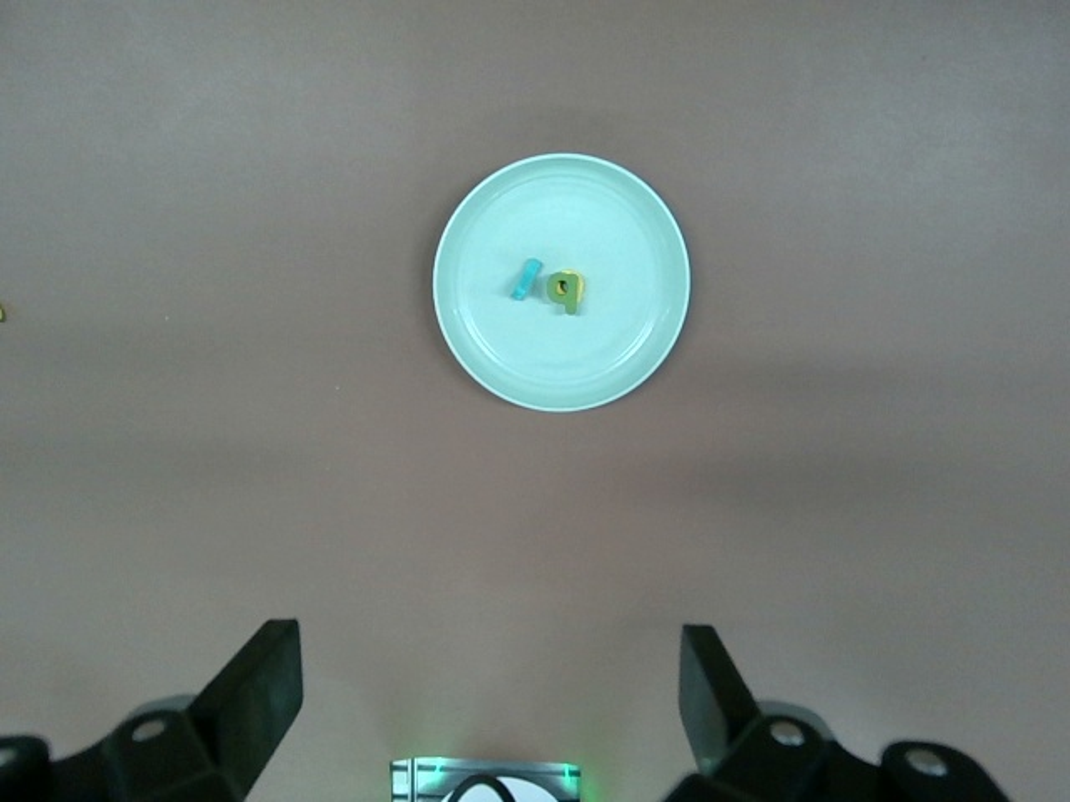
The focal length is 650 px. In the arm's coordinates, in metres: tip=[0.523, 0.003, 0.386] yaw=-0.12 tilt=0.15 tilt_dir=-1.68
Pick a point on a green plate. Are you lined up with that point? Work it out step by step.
Green plate: at (500, 345)
Going straight down, the gripper lands at: (520, 352)
Offset right in the picture ~ -0.016 m
Offset up in the picture ~ 0.007 m
Picture right, in the arm's axes = (cos(yaw), sin(yaw)) = (cos(-0.12), sin(-0.12)) = (0.993, -0.120)
Picture up, in the arm's axes = (-sin(yaw), cos(yaw)) = (0.120, 0.993)
Move = offset right * picture right + offset up * picture up = -0.016 * (0.993, -0.120) + 0.007 * (0.120, 0.993) = (-0.015, 0.009) m
New position = tip + move = (0.523, 0.003) + (-0.015, 0.009) = (0.508, 0.012) m
Length of the move = sqrt((-0.015)**2 + 0.009**2) = 0.017 m
Lined up (within 0.02 m)? 0.017 < 0.02, so yes
